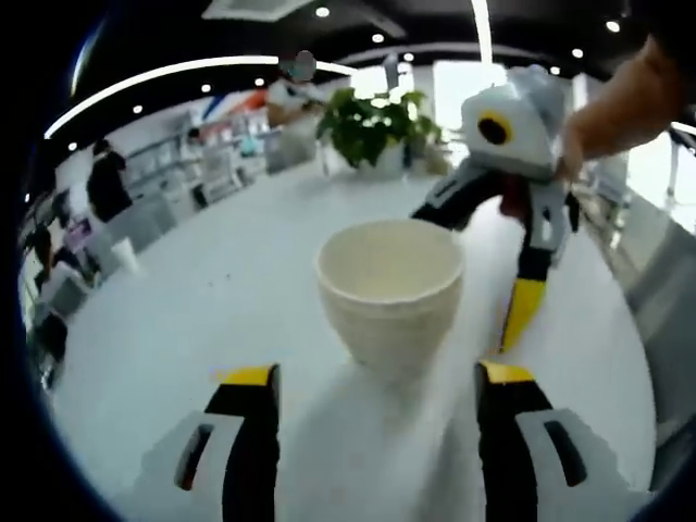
The surface at (221,307) and the white tabletop at (196,326) sit about 47 millimeters from each other.
The surface at (452,94) sits 3701 millimeters from the camera.
The range from the camera to the surface at (210,383) is 168 millimeters.
